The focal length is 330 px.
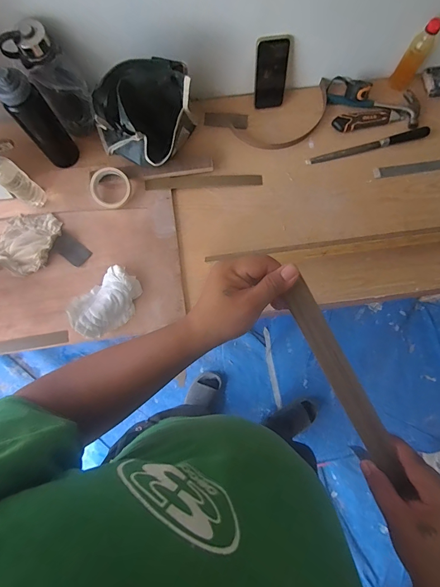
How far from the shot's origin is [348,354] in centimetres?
139.1

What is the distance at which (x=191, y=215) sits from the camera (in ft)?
2.812

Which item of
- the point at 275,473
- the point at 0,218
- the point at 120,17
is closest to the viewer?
the point at 275,473

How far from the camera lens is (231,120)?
89.5 cm

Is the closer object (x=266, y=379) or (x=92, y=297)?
(x=92, y=297)

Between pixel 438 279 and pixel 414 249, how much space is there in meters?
0.099

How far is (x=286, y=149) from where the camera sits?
34.87 inches

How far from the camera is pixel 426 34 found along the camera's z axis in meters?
0.780

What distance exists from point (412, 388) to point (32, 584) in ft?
4.995

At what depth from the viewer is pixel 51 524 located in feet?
0.626

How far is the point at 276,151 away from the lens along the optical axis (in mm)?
886

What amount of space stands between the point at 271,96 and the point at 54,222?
25.59 inches

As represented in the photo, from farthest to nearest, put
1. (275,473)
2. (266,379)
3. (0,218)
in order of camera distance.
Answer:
(266,379) > (0,218) > (275,473)

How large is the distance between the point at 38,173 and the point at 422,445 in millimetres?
1659

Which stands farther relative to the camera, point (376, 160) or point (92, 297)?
point (376, 160)

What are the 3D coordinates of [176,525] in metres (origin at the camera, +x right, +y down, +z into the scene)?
(-0.028, 0.147, 0.210)

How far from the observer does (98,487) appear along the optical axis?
0.226 meters

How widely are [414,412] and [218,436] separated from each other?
1310mm

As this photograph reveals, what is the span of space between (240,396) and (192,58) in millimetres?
1150

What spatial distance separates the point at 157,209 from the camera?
83.8cm

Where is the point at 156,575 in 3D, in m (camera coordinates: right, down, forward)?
(-0.035, 0.153, 0.180)

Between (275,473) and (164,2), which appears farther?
(164,2)

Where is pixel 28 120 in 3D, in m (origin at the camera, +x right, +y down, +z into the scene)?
(-0.412, -0.371, 0.710)
